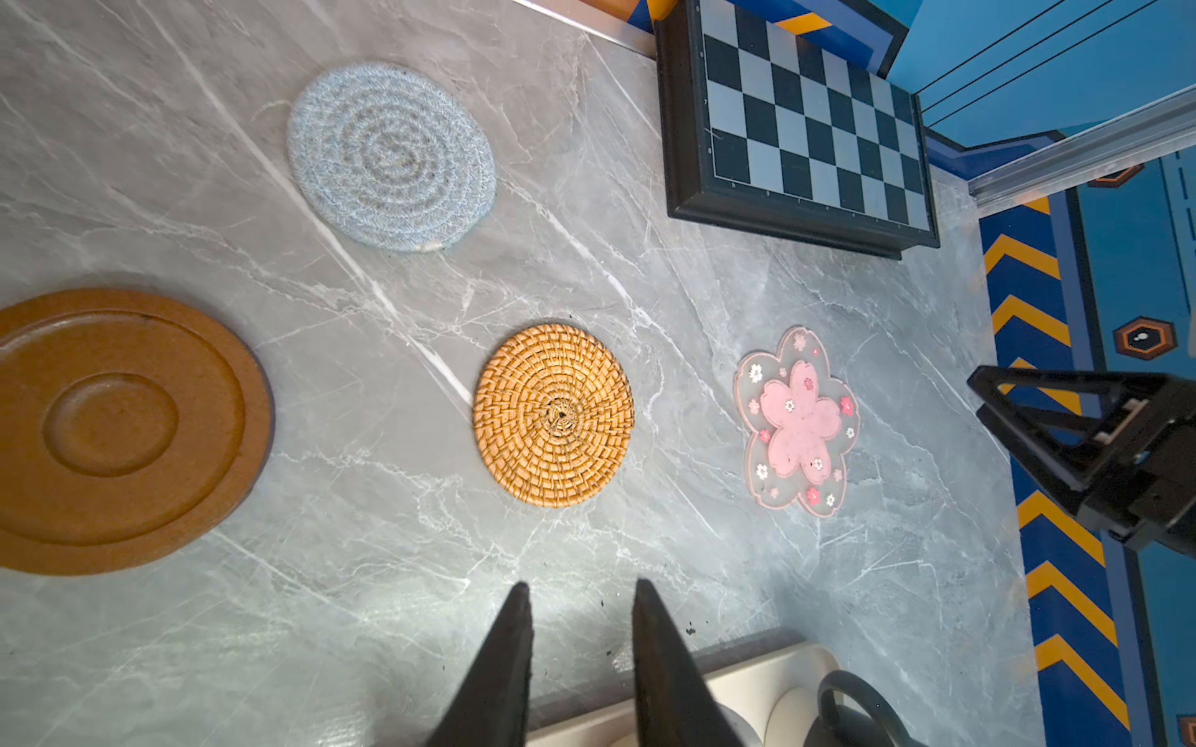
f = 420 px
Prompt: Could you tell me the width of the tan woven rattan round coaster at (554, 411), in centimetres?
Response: Just about 10.5 centimetres.

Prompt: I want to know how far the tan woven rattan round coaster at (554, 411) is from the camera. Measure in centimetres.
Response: Looks like 26.5 centimetres.

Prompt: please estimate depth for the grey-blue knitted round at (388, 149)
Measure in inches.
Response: Around 9.3 inches.

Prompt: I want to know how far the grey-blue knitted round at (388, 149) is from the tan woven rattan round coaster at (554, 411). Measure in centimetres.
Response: About 17.1 centimetres apart.

